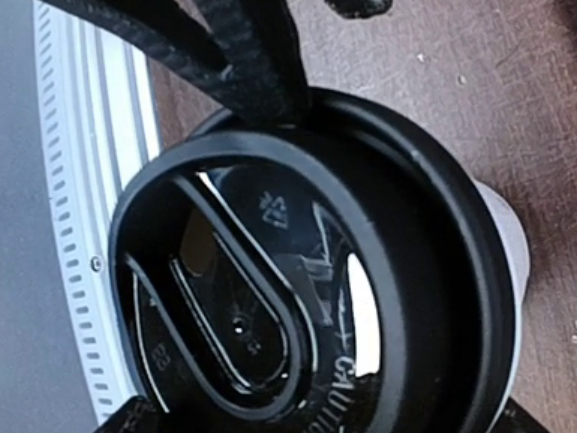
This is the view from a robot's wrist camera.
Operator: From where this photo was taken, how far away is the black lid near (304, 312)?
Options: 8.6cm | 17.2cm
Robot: 8.6cm
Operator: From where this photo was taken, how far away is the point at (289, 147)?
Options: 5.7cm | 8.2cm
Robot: 8.2cm
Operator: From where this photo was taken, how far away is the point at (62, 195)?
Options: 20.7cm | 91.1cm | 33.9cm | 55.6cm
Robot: 33.9cm
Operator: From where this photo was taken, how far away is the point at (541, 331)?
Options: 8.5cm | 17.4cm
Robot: 17.4cm
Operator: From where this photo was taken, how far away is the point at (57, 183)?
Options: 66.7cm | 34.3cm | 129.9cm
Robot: 34.3cm
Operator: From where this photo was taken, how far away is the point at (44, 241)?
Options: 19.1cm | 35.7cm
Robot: 35.7cm
